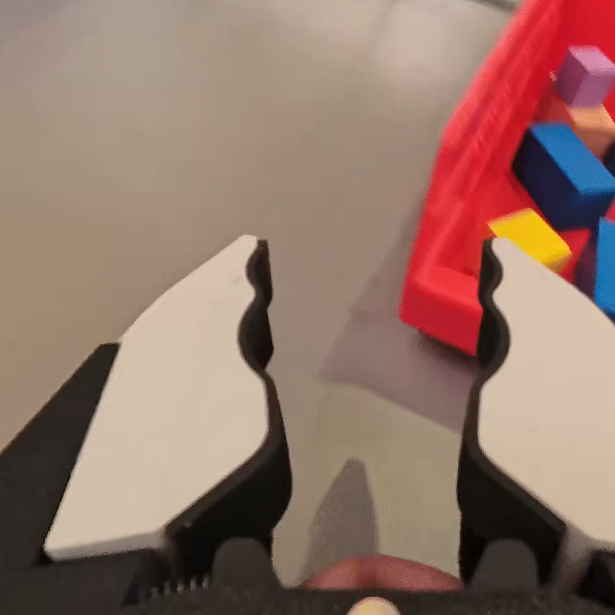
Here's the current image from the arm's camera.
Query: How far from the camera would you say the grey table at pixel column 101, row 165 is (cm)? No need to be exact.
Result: 28 centimeters
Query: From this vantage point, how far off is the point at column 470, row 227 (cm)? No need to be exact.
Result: 25 centimeters
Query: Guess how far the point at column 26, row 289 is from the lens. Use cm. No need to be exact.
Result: 23 centimeters
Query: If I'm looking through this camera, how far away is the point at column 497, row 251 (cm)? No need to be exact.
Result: 11 centimeters
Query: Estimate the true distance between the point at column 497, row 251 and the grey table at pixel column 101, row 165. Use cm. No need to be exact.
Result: 23 centimeters
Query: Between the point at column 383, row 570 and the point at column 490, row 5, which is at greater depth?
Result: The point at column 490, row 5
